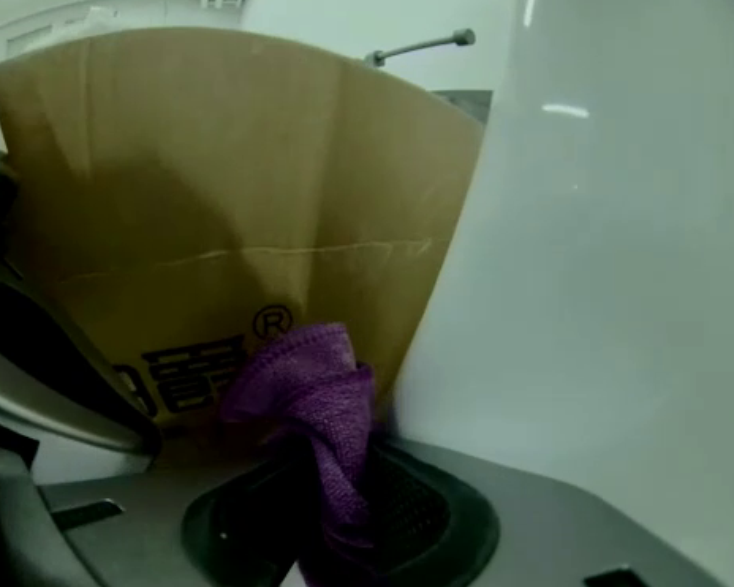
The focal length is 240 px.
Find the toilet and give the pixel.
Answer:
(635, 233)

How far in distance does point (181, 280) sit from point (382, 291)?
171mm

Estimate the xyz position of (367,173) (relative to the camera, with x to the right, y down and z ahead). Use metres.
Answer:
(0.001, -0.084, 0.160)

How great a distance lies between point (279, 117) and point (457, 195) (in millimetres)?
174

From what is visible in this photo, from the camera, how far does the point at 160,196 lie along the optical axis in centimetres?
9.9

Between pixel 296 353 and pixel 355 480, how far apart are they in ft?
0.192

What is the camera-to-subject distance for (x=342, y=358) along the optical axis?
0.330 feet

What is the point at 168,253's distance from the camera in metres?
0.116

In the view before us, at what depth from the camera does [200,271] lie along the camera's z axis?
0.434ft

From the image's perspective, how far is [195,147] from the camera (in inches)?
3.80

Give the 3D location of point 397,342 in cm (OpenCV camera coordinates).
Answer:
(4.0, 6.2, 30.1)

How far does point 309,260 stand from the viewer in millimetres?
174

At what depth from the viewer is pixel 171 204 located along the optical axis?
0.105m

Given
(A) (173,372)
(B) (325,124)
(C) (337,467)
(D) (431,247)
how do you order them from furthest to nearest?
1. (D) (431,247)
2. (A) (173,372)
3. (B) (325,124)
4. (C) (337,467)

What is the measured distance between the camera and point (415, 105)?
5.76 inches

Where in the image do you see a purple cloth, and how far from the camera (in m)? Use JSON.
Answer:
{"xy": [312, 391], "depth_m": 0.090}

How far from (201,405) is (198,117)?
22.3 centimetres

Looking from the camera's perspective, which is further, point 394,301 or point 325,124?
point 394,301

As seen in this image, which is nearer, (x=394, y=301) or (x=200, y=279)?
(x=200, y=279)
